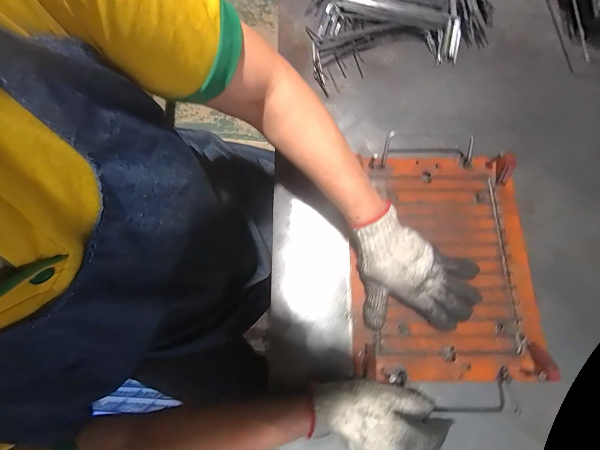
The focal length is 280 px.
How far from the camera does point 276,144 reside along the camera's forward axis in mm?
318

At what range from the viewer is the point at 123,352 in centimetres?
23.3

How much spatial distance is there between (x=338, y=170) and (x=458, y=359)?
0.949 feet

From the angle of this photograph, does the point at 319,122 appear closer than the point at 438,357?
Yes

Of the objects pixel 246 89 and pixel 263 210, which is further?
pixel 263 210

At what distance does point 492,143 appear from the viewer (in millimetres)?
450

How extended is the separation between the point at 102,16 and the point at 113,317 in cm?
19.8

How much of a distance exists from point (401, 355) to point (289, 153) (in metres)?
0.289

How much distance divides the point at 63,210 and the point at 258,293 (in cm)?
42.3

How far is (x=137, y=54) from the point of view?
18.8cm

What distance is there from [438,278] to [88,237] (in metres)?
0.367

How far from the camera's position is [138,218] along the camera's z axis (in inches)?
8.50

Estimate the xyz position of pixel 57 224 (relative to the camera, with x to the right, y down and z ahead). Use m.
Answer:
(-0.145, 0.000, 0.169)

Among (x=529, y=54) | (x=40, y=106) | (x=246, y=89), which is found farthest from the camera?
(x=529, y=54)

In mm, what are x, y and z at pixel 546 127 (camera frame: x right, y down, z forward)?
(390, -155, 449)

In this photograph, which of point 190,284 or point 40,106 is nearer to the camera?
point 40,106

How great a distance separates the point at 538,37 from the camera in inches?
20.52

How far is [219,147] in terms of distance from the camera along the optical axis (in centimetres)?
51.6

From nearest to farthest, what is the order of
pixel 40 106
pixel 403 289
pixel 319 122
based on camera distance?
pixel 40 106 < pixel 319 122 < pixel 403 289

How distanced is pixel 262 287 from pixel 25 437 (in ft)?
1.339

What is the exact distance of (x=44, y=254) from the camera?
16.6 cm

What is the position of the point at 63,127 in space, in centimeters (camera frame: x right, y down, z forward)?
(-13.4, -5.5, 16.0)

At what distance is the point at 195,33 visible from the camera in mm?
204
